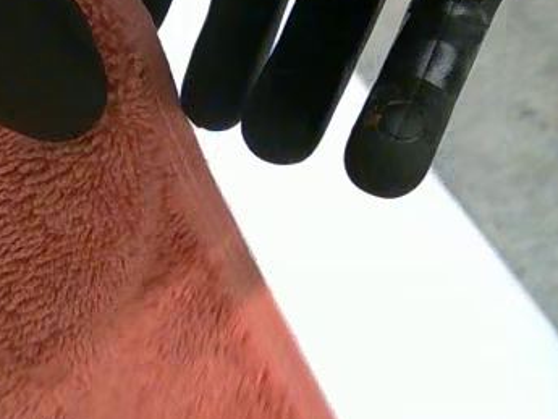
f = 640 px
Q1. How far is point column 439, row 403 from where the picture was taken in mm?
A1. approximately 464 millimeters

Q2. Using depth, how far is point column 547, row 67 from point column 508, row 25 in mm?
A2. approximately 52 millimeters

Q3. which one closer to camera, point column 547, row 67 or point column 395, row 308?
A3. point column 395, row 308

Q4. Looking from the camera, how much further away is point column 552, row 81 than point column 335, row 311 in mm?
A4. approximately 188 millimeters

Q5. Tell me the distance from the viewpoint to point column 460, row 131. Measure in mm.
A5. approximately 667 millimeters

